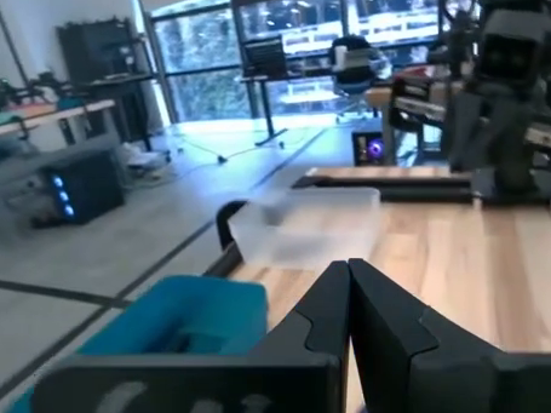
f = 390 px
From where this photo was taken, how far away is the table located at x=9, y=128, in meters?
Approx. 2.70 metres.
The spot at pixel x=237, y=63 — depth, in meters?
Approx. 4.61 metres.
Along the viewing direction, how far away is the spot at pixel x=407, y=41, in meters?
Approx. 3.79 metres.
